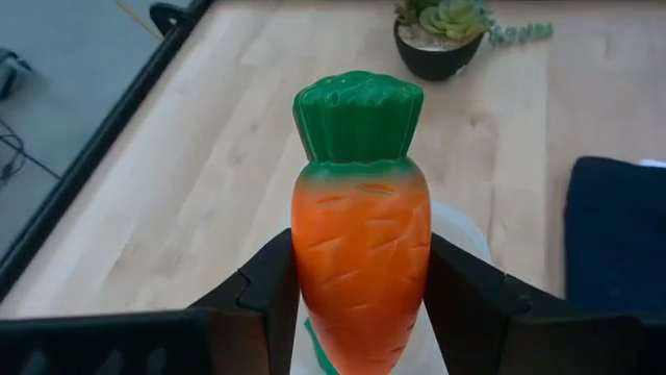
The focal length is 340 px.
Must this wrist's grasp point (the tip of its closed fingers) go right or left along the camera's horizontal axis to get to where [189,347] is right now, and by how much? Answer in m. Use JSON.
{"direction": "left", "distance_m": 0.026}

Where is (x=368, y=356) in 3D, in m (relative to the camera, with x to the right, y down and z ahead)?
(0.009, 0.045, 0.092)

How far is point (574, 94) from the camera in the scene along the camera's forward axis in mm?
367

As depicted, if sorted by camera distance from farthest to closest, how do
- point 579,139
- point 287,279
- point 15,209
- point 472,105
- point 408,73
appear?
point 15,209
point 408,73
point 472,105
point 579,139
point 287,279

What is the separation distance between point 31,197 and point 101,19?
150.1cm

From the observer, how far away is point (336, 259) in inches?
3.22

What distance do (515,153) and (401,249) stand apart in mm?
318

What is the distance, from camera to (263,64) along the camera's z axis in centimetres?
49.1

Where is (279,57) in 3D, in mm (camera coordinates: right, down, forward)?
(-82, -194, 491)

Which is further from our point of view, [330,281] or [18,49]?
[18,49]

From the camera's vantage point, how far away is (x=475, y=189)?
1.099 feet

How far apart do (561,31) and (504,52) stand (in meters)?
0.08

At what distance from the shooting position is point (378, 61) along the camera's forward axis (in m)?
0.45

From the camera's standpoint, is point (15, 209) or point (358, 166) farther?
point (15, 209)

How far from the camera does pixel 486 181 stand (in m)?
0.34

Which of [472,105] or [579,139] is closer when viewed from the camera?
[579,139]

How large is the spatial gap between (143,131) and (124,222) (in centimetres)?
14.1

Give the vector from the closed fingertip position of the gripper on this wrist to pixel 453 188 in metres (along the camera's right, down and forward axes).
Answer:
(0.109, -0.022, 0.230)

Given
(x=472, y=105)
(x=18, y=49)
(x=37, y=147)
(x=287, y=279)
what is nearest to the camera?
(x=287, y=279)

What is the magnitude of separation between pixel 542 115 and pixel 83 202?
557 millimetres

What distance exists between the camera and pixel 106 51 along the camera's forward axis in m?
2.22

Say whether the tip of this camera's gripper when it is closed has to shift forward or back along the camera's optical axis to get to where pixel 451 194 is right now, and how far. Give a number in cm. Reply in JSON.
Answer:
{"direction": "forward", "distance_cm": 22.8}

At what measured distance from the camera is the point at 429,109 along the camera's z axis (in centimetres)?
39.4

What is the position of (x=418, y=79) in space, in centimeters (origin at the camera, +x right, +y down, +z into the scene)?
(10.4, -13.9, 42.0)

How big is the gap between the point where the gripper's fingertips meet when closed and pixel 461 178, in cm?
26.4

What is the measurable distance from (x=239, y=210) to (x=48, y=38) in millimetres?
3108

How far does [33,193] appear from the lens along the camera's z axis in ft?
5.62
